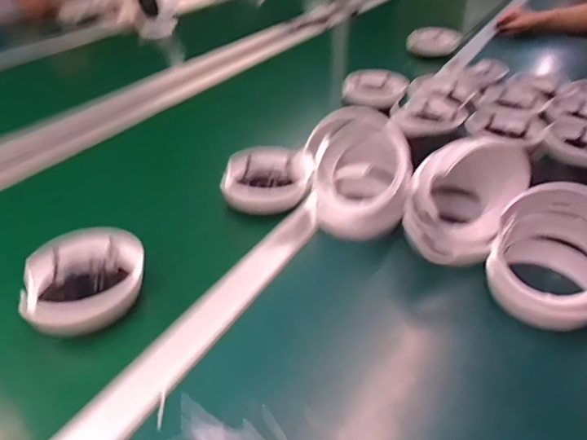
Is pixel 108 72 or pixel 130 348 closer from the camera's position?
pixel 130 348

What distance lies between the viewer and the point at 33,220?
2.244 ft

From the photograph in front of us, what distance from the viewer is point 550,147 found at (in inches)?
30.11

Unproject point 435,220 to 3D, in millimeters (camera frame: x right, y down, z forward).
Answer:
(156, 0, 519)

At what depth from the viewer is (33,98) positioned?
200.5 cm

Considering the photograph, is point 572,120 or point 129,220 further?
point 572,120

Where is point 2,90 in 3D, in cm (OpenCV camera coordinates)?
(-119.4, -53.3, 194.5)

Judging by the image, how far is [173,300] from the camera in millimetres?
687

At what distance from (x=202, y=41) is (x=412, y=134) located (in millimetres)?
1407

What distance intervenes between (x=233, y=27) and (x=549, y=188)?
1739 millimetres

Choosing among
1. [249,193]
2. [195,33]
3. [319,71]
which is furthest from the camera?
[195,33]

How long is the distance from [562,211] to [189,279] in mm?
481

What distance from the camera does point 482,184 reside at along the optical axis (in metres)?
0.559

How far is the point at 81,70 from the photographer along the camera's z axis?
200.0 centimetres

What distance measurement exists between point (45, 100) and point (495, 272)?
206.5 cm

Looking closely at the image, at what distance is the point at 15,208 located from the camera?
2.230ft

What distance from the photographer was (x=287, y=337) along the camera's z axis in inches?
19.18

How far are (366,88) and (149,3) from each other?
77.5 centimetres

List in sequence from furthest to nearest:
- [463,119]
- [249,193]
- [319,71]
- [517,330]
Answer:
[319,71]
[463,119]
[249,193]
[517,330]

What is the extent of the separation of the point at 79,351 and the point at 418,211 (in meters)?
0.509

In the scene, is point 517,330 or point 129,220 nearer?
point 517,330

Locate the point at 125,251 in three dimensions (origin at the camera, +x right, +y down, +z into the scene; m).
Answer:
(-0.182, 0.034, 0.514)

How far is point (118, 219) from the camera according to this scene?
700mm
